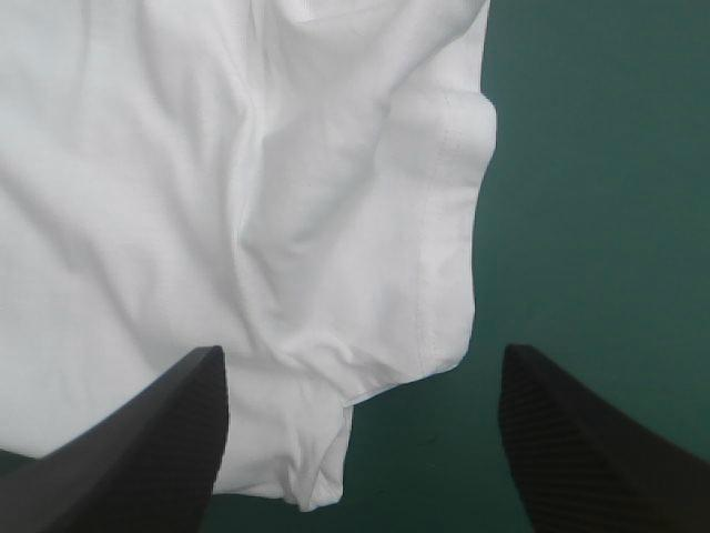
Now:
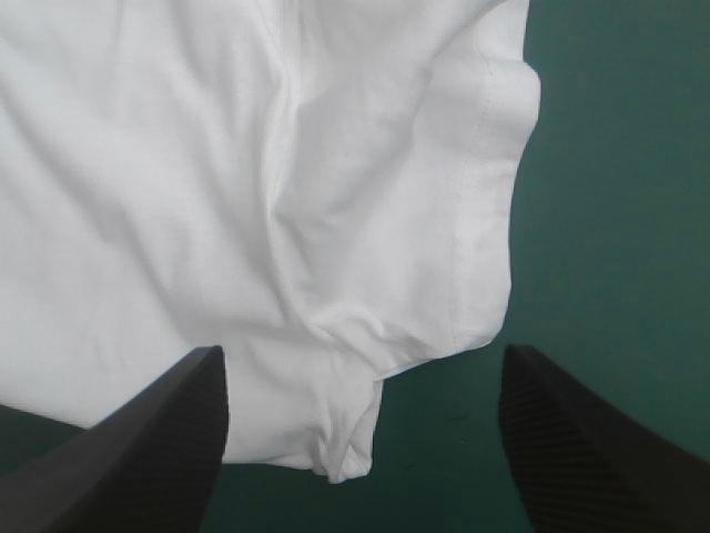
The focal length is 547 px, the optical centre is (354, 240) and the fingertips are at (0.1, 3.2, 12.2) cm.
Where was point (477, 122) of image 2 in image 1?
[437, 152]
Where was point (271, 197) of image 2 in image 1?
[237, 225]
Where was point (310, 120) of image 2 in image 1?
[274, 151]
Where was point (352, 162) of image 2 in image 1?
[315, 192]
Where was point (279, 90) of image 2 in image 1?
[244, 122]
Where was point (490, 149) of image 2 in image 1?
[451, 177]
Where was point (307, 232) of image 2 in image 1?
[274, 260]
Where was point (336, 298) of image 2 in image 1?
[304, 325]
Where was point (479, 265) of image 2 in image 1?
[444, 290]
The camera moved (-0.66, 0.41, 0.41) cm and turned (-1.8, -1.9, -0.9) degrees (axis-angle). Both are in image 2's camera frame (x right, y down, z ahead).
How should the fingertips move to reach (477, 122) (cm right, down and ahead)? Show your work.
Match in image 1: (437, 152)
Lens distortion: small
Corrected for the turn = (437, 152) rotated by (1.8, 1.9, 0.9) degrees = (458, 135)
Parallax in x = 458 − 477 = -19 px
Pixels from centre = 458 − 354 = 104 px
Depth = (focal length × move right − pixels from centre × move ahead) / parallax = (547 × (-0.66) − 104 × 0.41) / (-19) = (-361.02 − 42.64) / (-19) = -403.66 / (-19) = 21.2 cm
Right of the camera = (x − centre x) × depth / focal length = (477 − 354) × 21.2 / 547 = 4.8 cm
Down from the camera = (y − centre y) × depth / focal length = (122 − 240) × 21.2 / 547 = -4.6 cm
From the fingertips = (right, down, depth) − fingertips = (4.8, -4.6, 21.2) − (0.1, 3.2, 12.2) = (4.7, -7.8, 9.0) cm
If I closed now, would that point be between the fingertips? no
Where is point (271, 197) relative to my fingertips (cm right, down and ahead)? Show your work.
Match in image 1: (237, 225)
Lens distortion: small
Corrected for the turn = (237, 225) rotated by (1.8, 1.9, 0.9) degrees = (256, 206)
Parallax in x = 256 − 271 = -15 px
Pixels from centre = 256 − 354 = -98 px
Depth = (focal length × move right − pixels from centre × move ahead) / parallax = (547 × (-0.66) − (-98) × 0.41) / (-15) = (-361.02 − (-40.18)) / (-15) = -320.84 / (-15) = 21.4 cm
Right of the camera = (x − centre x) × depth / focal length = (271 − 354) × 21.4 / 547 = -3.2 cm
Down from the camera = (y − centre y) × depth / focal length = (197 − 240) × 21.4 / 547 = -1.7 cm
From the fingertips = (right, down, depth) − fingertips = (-3.2, -1.7, 21.4) − (0.1, 3.2, 12.2) = (-3.3, -4.9, 9.2) cm
If I closed now, would that point be between the fingertips? no
